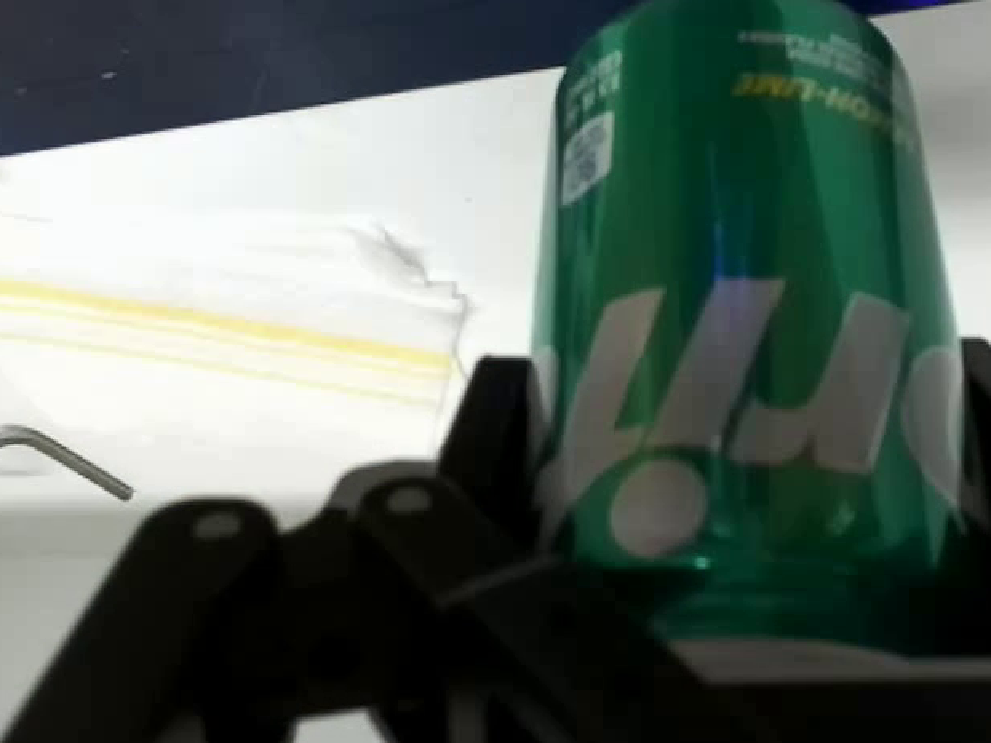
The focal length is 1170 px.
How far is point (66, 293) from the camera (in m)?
0.338
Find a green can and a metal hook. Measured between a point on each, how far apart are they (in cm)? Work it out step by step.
Green can: at (745, 320), depth: about 13.1 cm
Metal hook: at (13, 435), depth: about 44.2 cm
Difference in the image plane: about 21.9 cm
Depth difference = 44.2 - 13.1 = 31.1 cm
Distance = sqrt(difference in the image plane^2 + depth difference^2) = sqrt(21.9^2 + 31.1^2) = 38.0 cm
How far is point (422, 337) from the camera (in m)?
0.335
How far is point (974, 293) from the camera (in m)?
0.283
